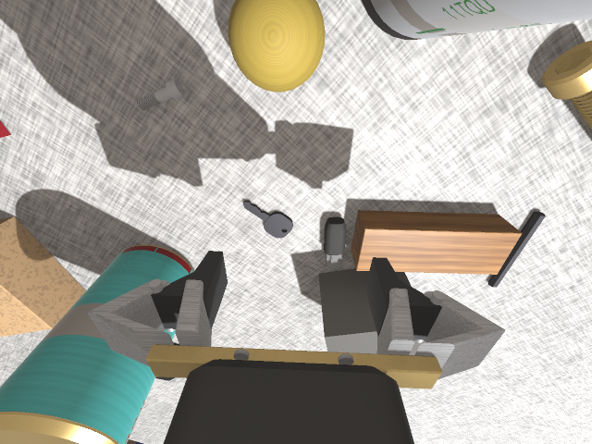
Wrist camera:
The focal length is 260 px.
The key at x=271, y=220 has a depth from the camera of one hundred ninety-one millimetres.
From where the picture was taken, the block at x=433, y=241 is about one hundred seventy-four millimetres away.
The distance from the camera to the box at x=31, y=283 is one hundred ninety-seven millimetres.
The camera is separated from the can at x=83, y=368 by one hundred twenty-seven millimetres.
